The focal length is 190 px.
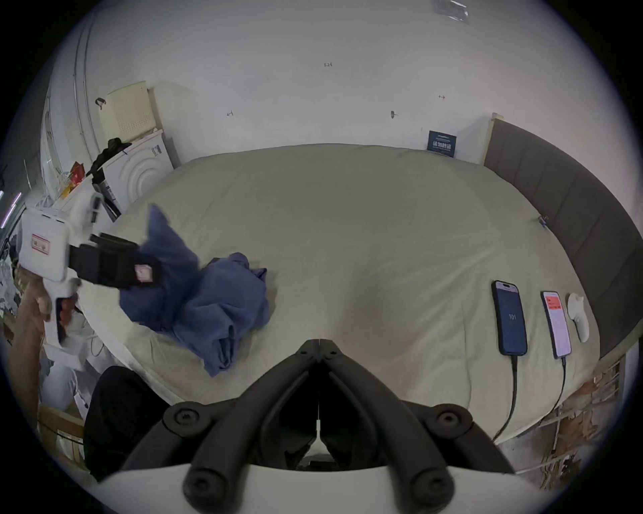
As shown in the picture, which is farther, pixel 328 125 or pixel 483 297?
pixel 328 125

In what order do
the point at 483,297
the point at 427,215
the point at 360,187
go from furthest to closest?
the point at 360,187, the point at 427,215, the point at 483,297

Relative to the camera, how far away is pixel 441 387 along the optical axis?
181mm

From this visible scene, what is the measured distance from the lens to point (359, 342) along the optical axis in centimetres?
24.0

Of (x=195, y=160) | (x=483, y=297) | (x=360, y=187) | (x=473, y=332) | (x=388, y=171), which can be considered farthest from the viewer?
(x=195, y=160)

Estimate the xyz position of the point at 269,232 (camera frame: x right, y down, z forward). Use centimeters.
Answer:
(-11.3, -5.5, 40.1)

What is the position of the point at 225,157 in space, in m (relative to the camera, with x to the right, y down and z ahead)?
(-0.588, -0.611, 0.967)

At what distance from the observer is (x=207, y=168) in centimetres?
85.0

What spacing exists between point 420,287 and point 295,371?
0.276 meters

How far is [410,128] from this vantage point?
0.821 m

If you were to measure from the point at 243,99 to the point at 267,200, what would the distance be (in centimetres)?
92.1

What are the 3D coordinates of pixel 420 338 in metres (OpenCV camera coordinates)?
(0.141, 0.115, 0.232)

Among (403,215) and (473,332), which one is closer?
(473,332)

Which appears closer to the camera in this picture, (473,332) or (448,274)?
(473,332)

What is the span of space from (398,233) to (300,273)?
8.58 inches

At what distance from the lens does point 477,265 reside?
0.989 feet

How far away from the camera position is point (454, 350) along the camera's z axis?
0.693 feet

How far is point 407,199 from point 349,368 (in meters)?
0.489

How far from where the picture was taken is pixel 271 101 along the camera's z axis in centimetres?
83.1

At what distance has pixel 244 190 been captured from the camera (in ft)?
1.839

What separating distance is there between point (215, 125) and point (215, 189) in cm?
80.2

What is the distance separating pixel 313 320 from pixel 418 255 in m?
0.227

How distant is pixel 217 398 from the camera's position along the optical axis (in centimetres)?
18.8
